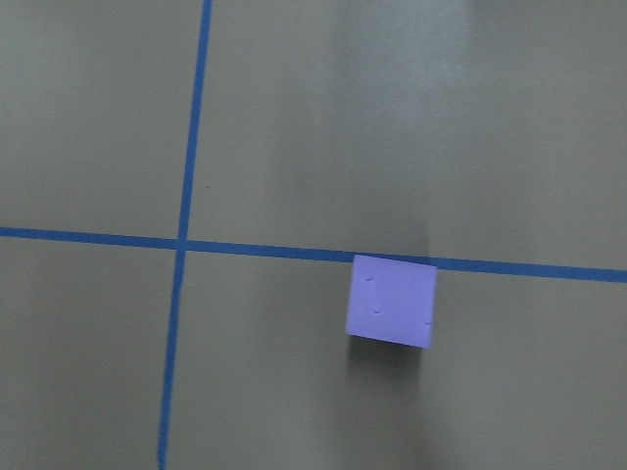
Is the spot at (165, 391) at less than 30 centimetres from the camera?
A) No
B) Yes
A) No
The spot at (85, 324) closer than 60 centimetres to the lens?
A) Yes
B) No
A) Yes
What's the range from the camera to the spot at (485, 62)?
A) 26 centimetres
B) 40 centimetres
B) 40 centimetres
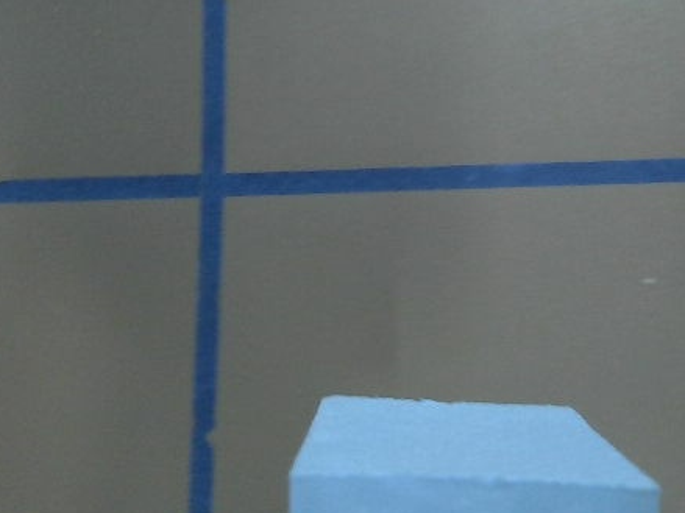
Is the spot at (211, 406) at less than 17 centimetres from the camera?
A) Yes
B) No
B) No
The spot at (495, 261) closer than 10 centimetres to the lens?
A) Yes
B) No
B) No
What's the range from the camera to the spot at (453, 387)?
A) 27 centimetres
B) 42 centimetres
C) 17 centimetres
A) 27 centimetres
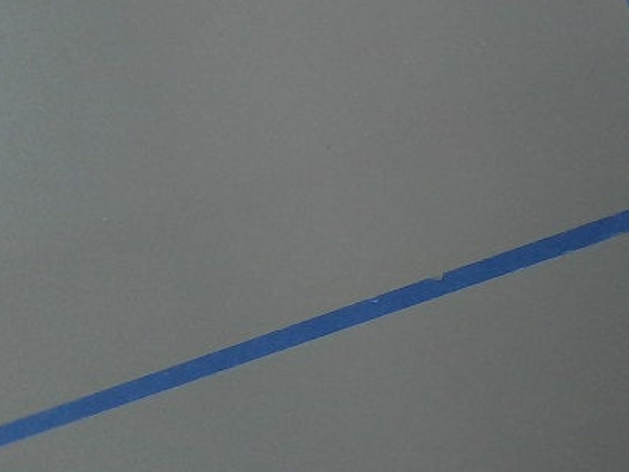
Is the spot at (302, 28) at less than 15 centimetres from the camera?
A) Yes
B) No
B) No
The spot at (298, 284) closer than 60 centimetres to the lens?
A) Yes
B) No
A) Yes
What's the range from the camera to the spot at (190, 385)?
A) 37 centimetres
B) 78 centimetres
C) 18 centimetres
D) 8 centimetres
A) 37 centimetres
